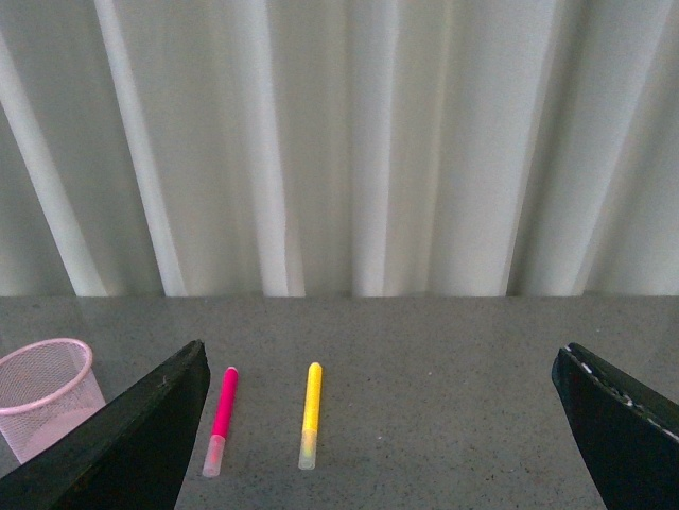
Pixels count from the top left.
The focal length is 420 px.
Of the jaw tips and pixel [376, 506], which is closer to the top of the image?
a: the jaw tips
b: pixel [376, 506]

a

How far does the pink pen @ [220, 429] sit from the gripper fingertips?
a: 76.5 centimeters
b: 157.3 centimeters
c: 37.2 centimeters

c

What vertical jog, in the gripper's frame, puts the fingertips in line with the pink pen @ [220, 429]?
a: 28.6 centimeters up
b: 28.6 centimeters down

b

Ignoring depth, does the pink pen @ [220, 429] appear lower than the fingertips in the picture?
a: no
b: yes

b

